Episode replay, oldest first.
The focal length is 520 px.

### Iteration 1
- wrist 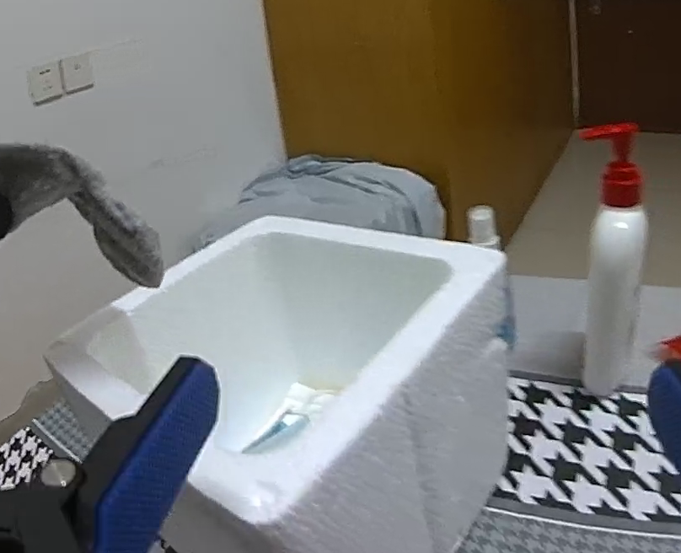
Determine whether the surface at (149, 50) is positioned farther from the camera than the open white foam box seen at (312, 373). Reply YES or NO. YES
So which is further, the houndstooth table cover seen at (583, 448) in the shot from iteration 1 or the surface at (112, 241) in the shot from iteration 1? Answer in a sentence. Of the two, the houndstooth table cover seen at (583, 448) in the shot from iteration 1 and the surface at (112, 241) in the shot from iteration 1, the farther is the houndstooth table cover seen at (583, 448) in the shot from iteration 1.
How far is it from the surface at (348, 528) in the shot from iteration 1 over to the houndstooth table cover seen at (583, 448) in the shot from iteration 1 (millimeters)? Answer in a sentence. The straight-line distance between the surface at (348, 528) in the shot from iteration 1 and the houndstooth table cover seen at (583, 448) in the shot from iteration 1 is 223 millimetres.

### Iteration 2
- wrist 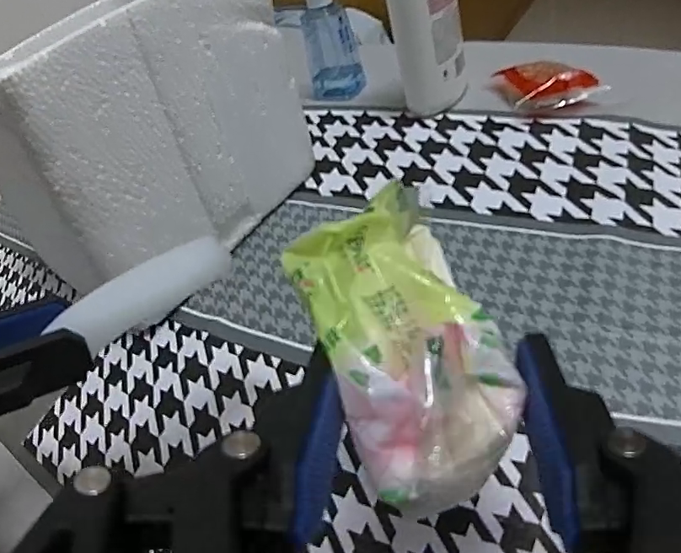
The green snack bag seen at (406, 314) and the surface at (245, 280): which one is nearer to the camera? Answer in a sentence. Between the green snack bag seen at (406, 314) and the surface at (245, 280), the one that comes first in depth is the green snack bag seen at (406, 314).
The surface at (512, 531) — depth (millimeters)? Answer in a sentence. Seen from the camera, the surface at (512, 531) lies at a depth of 161 millimetres.
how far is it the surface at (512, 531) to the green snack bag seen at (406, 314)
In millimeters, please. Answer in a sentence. A straight line from the surface at (512, 531) to the green snack bag seen at (406, 314) would be 105 millimetres long.

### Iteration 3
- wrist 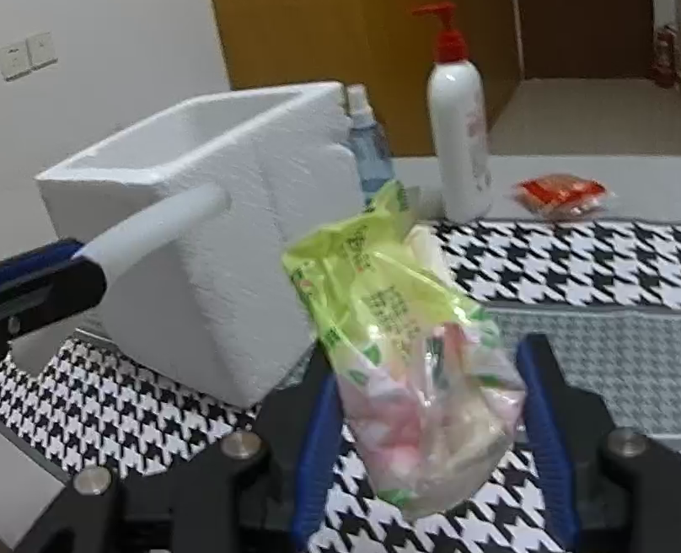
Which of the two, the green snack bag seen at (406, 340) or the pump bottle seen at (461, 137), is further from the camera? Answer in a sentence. Given the green snack bag seen at (406, 340) and the pump bottle seen at (461, 137), the farther one from the lens is the pump bottle.

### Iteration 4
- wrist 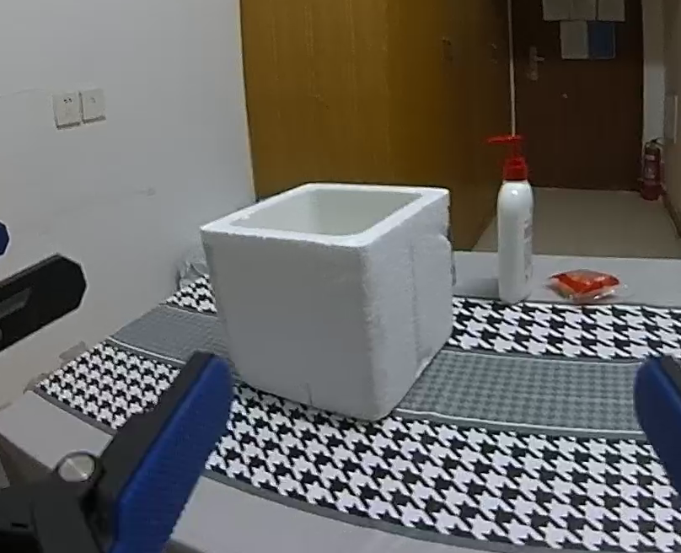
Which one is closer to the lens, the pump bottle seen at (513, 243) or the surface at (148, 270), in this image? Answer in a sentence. The nearer to the camera, of the pump bottle seen at (513, 243) and the surface at (148, 270), is the pump bottle seen at (513, 243).
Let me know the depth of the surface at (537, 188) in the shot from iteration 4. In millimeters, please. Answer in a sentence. Seen from the camera, the surface at (537, 188) in the shot from iteration 4 lies at a depth of 3934 millimetres.
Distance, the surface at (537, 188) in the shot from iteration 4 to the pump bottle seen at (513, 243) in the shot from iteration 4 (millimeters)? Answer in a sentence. The actual distance between the surface at (537, 188) in the shot from iteration 4 and the pump bottle seen at (513, 243) in the shot from iteration 4 is close to 3702 millimetres.
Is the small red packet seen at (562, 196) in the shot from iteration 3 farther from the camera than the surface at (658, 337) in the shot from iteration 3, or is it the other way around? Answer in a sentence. Of the pair the small red packet seen at (562, 196) in the shot from iteration 3 and the surface at (658, 337) in the shot from iteration 3, the one farther out is the small red packet seen at (562, 196) in the shot from iteration 3.
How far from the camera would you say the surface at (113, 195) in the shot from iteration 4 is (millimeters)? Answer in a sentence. The camera is separated from the surface at (113, 195) in the shot from iteration 4 by 1380 millimetres.
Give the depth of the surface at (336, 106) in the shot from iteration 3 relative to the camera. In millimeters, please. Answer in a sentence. The range from the camera to the surface at (336, 106) in the shot from iteration 3 is 353 millimetres.
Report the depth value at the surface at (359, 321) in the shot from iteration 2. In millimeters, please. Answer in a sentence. The surface at (359, 321) in the shot from iteration 2 is at a depth of 113 millimetres.
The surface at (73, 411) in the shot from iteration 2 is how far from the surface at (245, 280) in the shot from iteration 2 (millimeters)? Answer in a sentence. The straight-line distance between the surface at (245, 280) in the shot from iteration 2 and the surface at (73, 411) in the shot from iteration 2 is 130 millimetres.
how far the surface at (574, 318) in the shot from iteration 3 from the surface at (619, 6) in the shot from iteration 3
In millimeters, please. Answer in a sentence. Measured point to point, the surface at (574, 318) in the shot from iteration 3 and the surface at (619, 6) in the shot from iteration 3 are 3731 millimetres apart.
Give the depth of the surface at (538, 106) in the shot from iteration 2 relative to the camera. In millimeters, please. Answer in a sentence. The surface at (538, 106) in the shot from iteration 2 appears at a camera distance of 342 millimetres.
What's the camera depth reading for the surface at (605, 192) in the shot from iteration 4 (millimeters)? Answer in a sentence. From where the picture was taken, the surface at (605, 192) in the shot from iteration 4 is about 3606 millimetres away.
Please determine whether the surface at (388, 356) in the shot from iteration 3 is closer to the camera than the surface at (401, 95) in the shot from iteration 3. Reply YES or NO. YES
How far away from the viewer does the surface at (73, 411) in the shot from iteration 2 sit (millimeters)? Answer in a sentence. The camera is separated from the surface at (73, 411) in the shot from iteration 2 by 258 millimetres.
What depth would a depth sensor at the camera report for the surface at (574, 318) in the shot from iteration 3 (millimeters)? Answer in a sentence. The camera is separated from the surface at (574, 318) in the shot from iteration 3 by 328 millimetres.
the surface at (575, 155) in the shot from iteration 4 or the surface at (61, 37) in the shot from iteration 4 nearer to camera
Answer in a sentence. The nearer to the camera, of the surface at (575, 155) in the shot from iteration 4 and the surface at (61, 37) in the shot from iteration 4, is the surface at (61, 37) in the shot from iteration 4.
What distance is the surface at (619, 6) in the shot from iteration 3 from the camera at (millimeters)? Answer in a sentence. The surface at (619, 6) in the shot from iteration 3 appears at a camera distance of 2941 millimetres.
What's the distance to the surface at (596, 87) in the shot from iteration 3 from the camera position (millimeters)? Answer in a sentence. Seen from the camera, the surface at (596, 87) in the shot from iteration 3 lies at a depth of 3171 millimetres.
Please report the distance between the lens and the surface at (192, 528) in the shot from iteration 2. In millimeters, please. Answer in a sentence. The z-distance from the camera to the surface at (192, 528) in the shot from iteration 2 is 67 millimetres.
